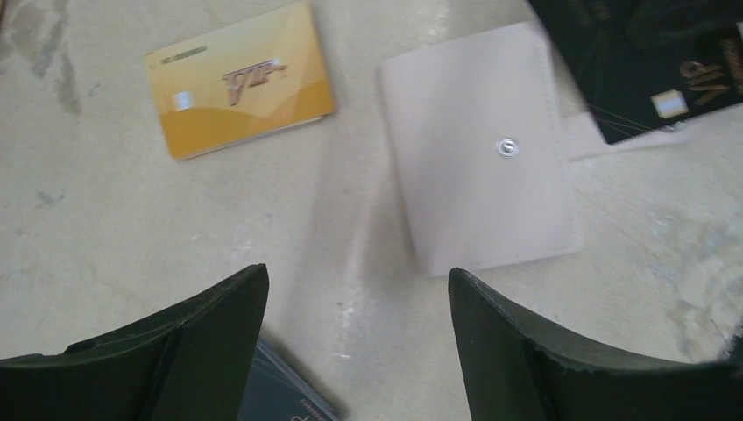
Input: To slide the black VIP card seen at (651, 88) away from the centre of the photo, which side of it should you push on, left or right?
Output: left
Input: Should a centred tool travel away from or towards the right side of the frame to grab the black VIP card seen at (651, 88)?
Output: towards
